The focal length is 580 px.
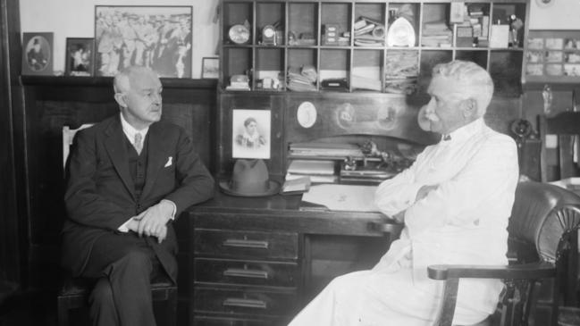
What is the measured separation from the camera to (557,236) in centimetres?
247

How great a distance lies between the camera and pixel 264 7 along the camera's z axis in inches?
144

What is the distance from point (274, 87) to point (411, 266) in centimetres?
152

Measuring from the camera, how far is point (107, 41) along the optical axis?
3871mm

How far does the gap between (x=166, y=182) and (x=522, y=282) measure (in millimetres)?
1757

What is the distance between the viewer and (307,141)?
3.62 meters

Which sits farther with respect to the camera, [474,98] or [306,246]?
[306,246]

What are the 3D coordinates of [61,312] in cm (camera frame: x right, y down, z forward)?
(-106, 69, 269)

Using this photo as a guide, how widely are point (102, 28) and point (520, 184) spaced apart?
2.78 metres

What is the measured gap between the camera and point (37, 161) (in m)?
4.05

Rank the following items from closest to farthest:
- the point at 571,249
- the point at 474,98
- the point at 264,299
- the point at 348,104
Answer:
the point at 571,249, the point at 474,98, the point at 264,299, the point at 348,104

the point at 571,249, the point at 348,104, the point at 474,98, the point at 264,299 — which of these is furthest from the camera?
the point at 348,104

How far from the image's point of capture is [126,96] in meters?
2.97

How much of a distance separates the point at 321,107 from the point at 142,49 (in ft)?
4.17

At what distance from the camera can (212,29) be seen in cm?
380

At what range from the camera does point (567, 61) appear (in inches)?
142

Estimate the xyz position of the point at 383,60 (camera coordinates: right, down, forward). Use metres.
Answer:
(0.56, -0.61, 3.44)

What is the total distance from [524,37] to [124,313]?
2594 millimetres

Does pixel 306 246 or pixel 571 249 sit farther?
pixel 306 246

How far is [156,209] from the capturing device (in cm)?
281

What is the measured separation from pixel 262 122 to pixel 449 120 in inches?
51.9

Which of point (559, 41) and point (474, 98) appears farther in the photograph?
point (559, 41)

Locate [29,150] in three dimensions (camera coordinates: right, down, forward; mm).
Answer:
(-1788, -86, 3982)
